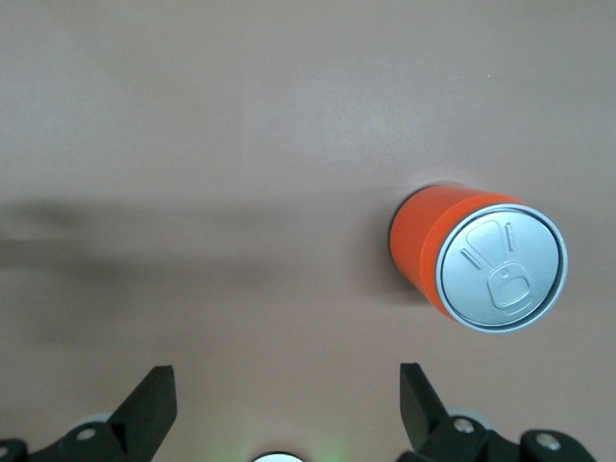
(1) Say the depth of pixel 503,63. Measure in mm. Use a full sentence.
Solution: The camera is separated from pixel 503,63 by 604 mm.
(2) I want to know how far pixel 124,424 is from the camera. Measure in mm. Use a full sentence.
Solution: From the lens, pixel 124,424 is about 116 mm away.
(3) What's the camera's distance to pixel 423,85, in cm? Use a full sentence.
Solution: The range from the camera to pixel 423,85 is 61 cm.
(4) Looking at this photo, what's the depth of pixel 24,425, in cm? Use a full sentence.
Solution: The depth of pixel 24,425 is 71 cm.
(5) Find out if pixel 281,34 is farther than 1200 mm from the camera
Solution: no
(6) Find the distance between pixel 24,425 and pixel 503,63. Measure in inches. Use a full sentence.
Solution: Taking depth into account, pixel 24,425 and pixel 503,63 are 42 in apart.
